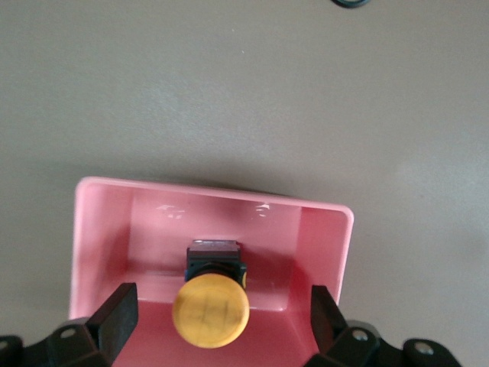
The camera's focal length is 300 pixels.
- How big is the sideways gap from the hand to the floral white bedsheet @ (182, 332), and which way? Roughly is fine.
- No floral white bedsheet visible
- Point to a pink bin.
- (153, 221)
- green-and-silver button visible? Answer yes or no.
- No
